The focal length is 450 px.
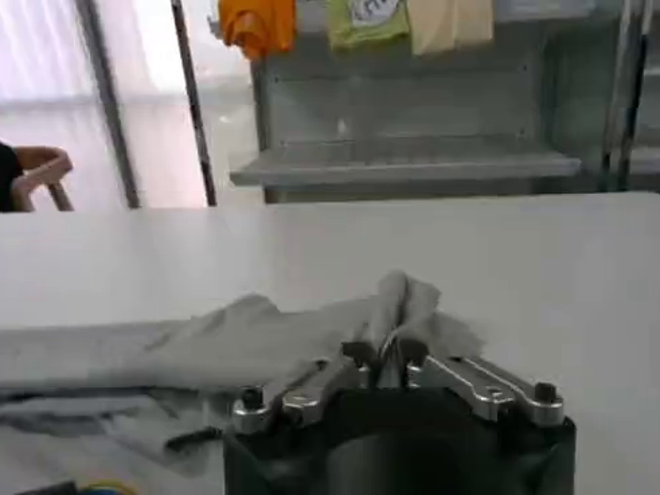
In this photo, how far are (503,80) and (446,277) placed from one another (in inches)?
47.08

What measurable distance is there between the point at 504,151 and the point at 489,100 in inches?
10.67

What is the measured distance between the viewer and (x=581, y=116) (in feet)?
3.525

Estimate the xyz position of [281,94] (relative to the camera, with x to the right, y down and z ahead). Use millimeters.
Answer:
(-156, -501, 1499)

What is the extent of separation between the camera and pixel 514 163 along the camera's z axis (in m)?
1.091

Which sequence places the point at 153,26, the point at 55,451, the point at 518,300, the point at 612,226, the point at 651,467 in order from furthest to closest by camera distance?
the point at 153,26 → the point at 612,226 → the point at 518,300 → the point at 55,451 → the point at 651,467

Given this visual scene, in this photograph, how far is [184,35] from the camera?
3.351ft

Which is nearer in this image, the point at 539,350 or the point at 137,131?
the point at 539,350

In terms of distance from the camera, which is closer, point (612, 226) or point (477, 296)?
point (477, 296)

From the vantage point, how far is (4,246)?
57.7cm

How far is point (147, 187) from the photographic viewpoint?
1.965 metres

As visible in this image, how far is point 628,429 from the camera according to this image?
0.206 metres

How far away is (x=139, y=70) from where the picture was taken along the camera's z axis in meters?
1.793

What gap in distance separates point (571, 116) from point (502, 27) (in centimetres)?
30.7

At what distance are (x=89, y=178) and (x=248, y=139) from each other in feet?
2.918

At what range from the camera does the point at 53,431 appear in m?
0.254

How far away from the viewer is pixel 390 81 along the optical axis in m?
1.419

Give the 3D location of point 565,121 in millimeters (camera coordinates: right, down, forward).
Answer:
(664, -354, 1198)

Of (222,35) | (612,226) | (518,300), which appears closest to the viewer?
(518,300)

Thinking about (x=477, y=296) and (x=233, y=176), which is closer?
(x=477, y=296)

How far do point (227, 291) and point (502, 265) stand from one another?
0.816 feet

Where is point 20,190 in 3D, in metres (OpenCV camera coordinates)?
(-0.942, -0.173, 1.456)

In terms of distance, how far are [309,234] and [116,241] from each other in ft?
0.774
